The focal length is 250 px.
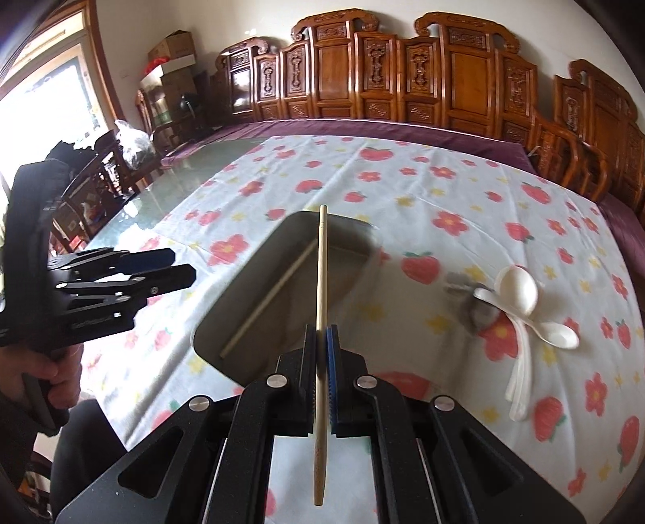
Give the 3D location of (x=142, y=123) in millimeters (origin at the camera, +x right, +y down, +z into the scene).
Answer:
(-1406, -1173, 1306)

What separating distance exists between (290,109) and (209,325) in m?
1.464

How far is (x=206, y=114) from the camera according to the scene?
5.012 ft

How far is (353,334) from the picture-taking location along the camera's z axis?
0.245 metres

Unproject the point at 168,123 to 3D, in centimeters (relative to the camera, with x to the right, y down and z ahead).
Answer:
(-107.0, -104.5, 126.6)

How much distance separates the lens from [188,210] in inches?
18.92

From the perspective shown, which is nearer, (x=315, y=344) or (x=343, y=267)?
(x=315, y=344)

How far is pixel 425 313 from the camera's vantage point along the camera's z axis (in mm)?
246

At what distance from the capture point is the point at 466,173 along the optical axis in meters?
0.426

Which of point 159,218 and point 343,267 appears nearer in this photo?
point 343,267

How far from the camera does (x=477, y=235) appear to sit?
0.307 m

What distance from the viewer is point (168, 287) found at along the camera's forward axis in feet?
0.490

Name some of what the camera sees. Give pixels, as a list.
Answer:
- pale wooden chopstick (321,281)

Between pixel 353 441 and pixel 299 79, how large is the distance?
158.4 cm

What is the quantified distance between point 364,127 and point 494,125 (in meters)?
0.634

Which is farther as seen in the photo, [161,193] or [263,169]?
[161,193]

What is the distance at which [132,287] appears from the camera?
0.120m

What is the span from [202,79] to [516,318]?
90.00 inches
